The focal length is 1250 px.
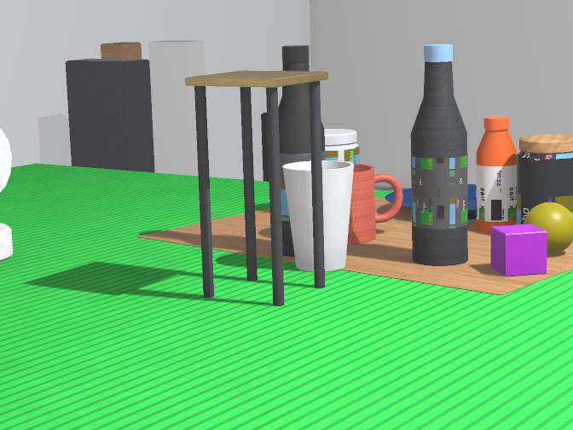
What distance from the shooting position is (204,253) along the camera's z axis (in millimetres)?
1214

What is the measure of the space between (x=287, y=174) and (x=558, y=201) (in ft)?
1.066

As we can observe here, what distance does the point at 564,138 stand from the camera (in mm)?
1422

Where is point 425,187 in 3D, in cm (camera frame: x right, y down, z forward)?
(14.7, -2.9, 131.4)

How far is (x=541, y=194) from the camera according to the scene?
4.637 ft

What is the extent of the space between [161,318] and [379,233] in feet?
1.425

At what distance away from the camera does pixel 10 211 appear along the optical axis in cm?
175.5

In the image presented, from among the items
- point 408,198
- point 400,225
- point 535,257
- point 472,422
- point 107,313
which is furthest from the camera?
point 408,198

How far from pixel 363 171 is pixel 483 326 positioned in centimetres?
39.4

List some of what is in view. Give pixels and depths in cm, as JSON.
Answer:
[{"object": "ball", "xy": [553, 224], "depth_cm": 133.4}, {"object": "jar", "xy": [549, 174], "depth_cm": 140.7}, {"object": "bottle", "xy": [495, 177], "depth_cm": 147.2}, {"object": "cup", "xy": [332, 212], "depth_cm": 130.0}]

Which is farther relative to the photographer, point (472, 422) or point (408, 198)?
point (408, 198)

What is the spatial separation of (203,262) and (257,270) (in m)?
0.090

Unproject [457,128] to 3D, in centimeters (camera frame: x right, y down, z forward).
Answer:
(17.9, -9.1, 130.6)

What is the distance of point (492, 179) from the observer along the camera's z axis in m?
1.474

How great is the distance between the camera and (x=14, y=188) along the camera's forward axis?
6.455 ft

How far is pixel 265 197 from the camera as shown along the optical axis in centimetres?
180.6

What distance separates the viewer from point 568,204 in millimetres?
1415

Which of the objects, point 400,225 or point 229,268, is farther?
point 400,225
